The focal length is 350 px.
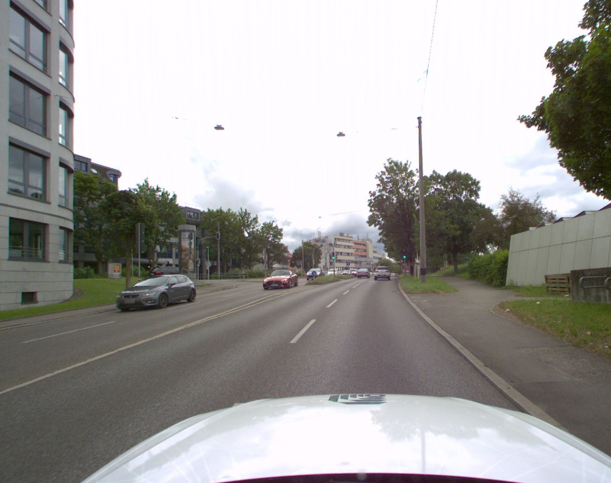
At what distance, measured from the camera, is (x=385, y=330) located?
7.77 meters

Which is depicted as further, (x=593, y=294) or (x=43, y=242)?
(x=43, y=242)

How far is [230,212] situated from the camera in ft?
232

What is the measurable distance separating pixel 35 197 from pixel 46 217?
4.16 m

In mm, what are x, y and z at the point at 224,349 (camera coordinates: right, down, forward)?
(-1462, 1994, 6578)

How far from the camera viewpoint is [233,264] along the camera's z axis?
78.3m

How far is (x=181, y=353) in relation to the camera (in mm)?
6384

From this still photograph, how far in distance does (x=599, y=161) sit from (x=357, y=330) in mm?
5617

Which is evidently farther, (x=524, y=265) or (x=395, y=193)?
(x=395, y=193)

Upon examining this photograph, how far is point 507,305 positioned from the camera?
10192 millimetres

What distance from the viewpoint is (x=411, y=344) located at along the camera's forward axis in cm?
635

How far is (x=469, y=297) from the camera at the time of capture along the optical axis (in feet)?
46.9

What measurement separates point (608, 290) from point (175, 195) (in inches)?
2252

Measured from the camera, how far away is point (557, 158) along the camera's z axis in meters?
5.63

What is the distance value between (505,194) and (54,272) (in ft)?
101

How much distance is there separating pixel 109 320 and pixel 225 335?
20.5 ft

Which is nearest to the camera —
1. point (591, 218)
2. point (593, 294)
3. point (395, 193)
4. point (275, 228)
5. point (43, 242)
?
point (593, 294)

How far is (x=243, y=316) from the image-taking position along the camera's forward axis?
35.6 feet

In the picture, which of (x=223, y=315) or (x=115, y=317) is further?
(x=115, y=317)

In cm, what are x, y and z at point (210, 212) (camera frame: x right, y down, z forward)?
(-1655, -506, 6613)

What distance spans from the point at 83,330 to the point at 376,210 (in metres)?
29.7

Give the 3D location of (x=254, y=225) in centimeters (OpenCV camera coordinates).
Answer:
(-1009, -309, 7558)

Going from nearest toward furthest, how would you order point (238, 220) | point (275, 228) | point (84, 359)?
point (84, 359), point (238, 220), point (275, 228)
